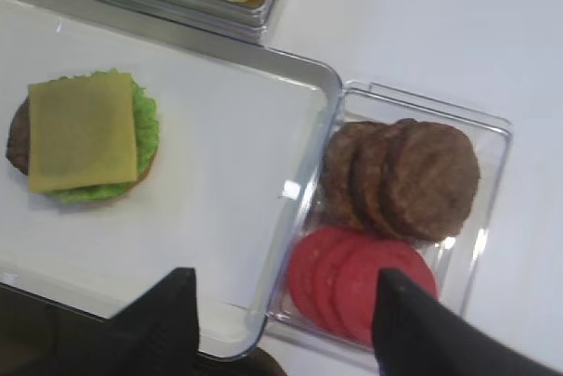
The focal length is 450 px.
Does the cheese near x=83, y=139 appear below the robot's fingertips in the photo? no
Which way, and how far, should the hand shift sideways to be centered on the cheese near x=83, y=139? left 15.7 centimeters
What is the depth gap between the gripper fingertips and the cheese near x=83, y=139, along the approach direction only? roughly 25.3 centimeters
